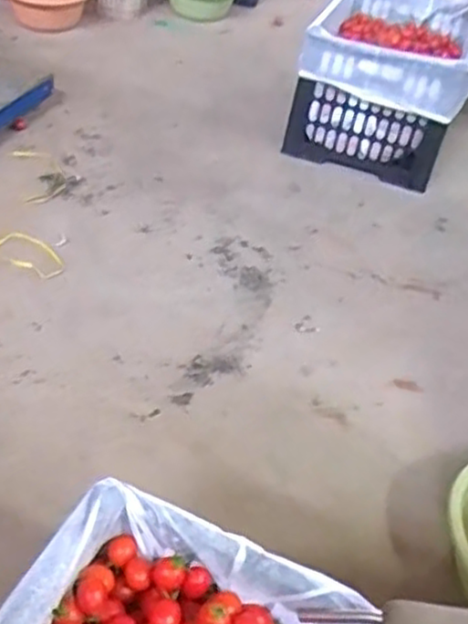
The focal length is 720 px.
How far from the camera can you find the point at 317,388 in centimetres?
113.9

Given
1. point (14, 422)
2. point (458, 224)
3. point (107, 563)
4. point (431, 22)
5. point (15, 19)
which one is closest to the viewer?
point (107, 563)

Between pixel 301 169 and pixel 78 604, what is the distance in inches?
48.42

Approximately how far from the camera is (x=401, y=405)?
113.9 cm

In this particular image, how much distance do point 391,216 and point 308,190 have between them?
7.26 inches

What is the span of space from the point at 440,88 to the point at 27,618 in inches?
51.76

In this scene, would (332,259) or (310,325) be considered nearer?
(310,325)

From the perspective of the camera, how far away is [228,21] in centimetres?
216.1

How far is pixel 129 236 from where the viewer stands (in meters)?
1.36

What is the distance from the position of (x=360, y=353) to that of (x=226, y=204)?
0.45 m

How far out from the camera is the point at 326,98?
5.146 ft

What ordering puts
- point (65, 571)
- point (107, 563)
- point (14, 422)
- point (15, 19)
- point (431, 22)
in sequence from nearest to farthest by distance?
1. point (65, 571)
2. point (107, 563)
3. point (14, 422)
4. point (431, 22)
5. point (15, 19)

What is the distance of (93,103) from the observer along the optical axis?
5.896 ft

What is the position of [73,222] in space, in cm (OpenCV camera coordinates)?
(-31.0, -17.4, 136.4)

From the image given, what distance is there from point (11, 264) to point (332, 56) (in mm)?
792

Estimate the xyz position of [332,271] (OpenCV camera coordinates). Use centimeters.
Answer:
(18.2, -7.6, 135.9)

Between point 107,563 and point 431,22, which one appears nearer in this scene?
point 107,563

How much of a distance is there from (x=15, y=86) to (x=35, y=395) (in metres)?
0.83

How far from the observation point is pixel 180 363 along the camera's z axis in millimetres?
1126

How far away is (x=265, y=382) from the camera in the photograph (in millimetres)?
1127

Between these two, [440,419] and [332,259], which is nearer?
[440,419]

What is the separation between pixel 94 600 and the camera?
1.916ft

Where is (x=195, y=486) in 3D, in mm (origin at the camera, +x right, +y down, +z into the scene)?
(-51, 230, 953)
